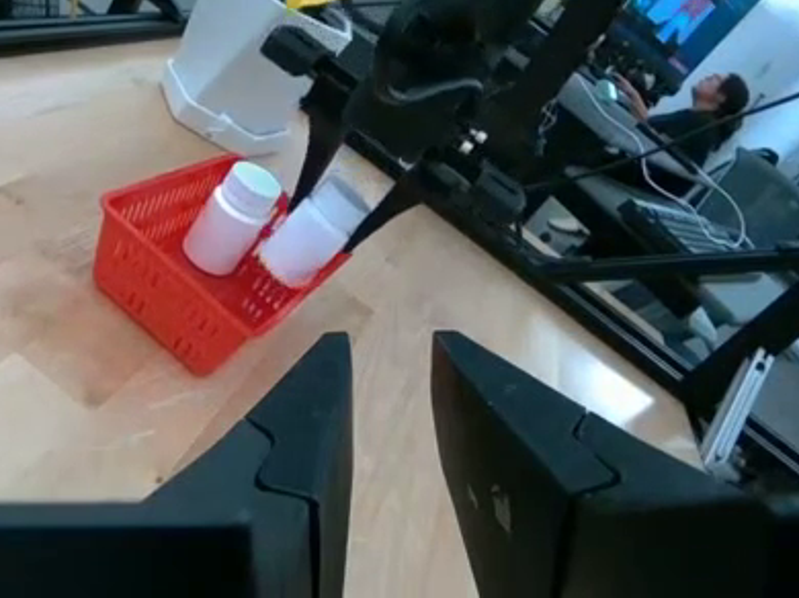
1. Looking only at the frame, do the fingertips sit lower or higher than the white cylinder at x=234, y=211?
Lower.
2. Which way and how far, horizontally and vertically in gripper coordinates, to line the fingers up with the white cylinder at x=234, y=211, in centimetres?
Left by 6.8 cm, down by 7.3 cm.
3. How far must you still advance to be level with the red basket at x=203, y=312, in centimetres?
21.9 cm.
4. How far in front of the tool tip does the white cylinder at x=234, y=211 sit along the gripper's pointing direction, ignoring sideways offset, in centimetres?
30.1 cm.
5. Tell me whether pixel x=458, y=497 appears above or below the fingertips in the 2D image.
Below.
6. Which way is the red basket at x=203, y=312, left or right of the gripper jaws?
Left.
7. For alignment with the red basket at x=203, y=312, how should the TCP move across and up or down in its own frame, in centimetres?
Left by 7.5 cm, down by 10.2 cm.
